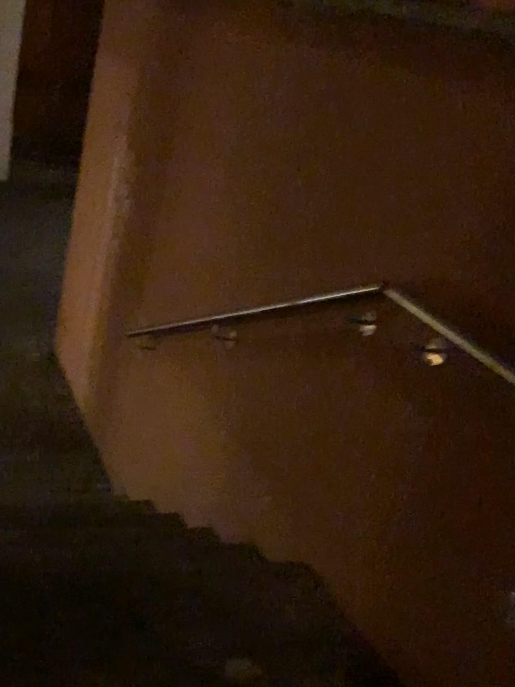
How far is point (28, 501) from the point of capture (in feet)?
11.7

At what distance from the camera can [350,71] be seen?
2.55m

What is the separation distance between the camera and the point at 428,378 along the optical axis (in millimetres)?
2084

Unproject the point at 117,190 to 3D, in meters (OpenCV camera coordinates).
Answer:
(-0.75, -0.81, 4.68)

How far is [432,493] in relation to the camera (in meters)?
2.03

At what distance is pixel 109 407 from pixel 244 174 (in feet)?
5.70

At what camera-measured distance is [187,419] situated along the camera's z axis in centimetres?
351

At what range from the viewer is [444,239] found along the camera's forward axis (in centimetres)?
209

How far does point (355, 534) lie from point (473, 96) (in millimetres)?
1132

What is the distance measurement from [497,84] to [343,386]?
0.89 metres

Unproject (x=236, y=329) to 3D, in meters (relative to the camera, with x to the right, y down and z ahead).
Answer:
(-0.08, -0.05, 3.12)

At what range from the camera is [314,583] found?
8.12ft

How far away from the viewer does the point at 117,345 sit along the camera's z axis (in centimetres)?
439

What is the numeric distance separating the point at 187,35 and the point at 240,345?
1.57m

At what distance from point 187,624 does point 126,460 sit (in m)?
2.05

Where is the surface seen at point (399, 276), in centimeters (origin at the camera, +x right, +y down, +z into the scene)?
(36, -17, 226)

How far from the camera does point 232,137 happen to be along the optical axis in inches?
131
